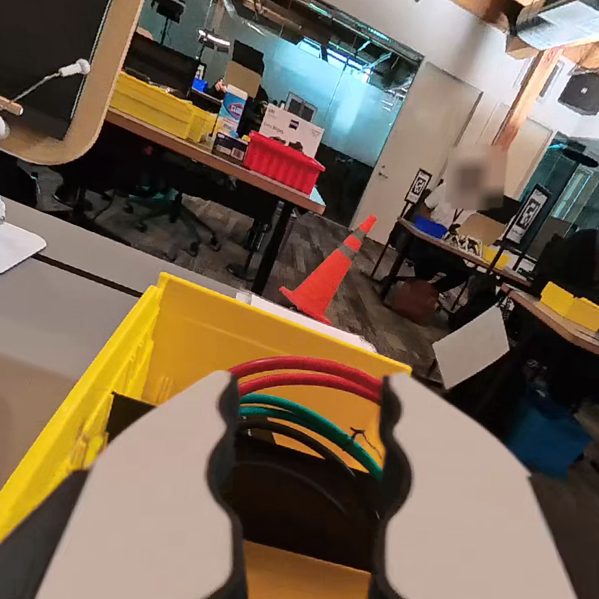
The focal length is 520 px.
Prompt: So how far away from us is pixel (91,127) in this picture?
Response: Estimated at 0.485 metres.

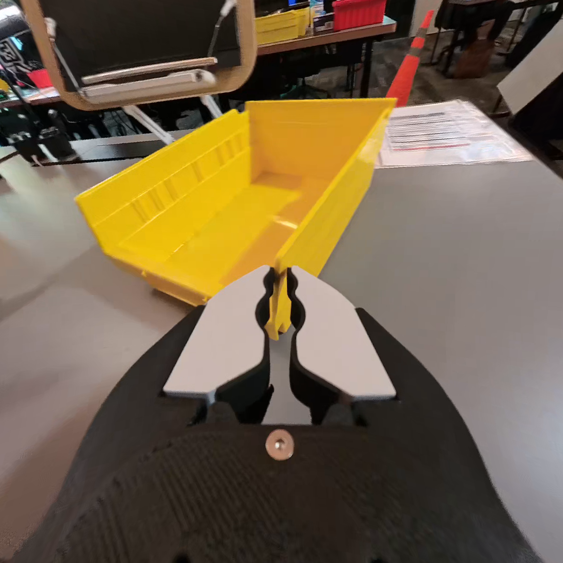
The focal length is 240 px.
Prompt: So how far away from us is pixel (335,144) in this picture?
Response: Estimated at 0.319 metres.

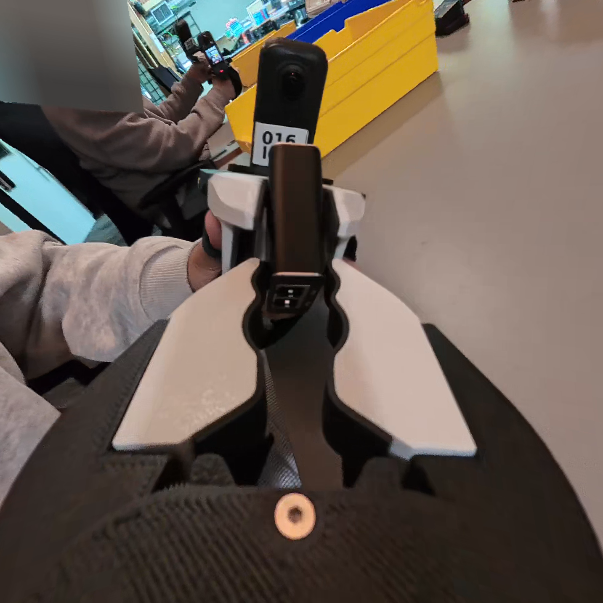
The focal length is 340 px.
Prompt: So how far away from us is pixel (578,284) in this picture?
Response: Estimated at 0.190 metres.

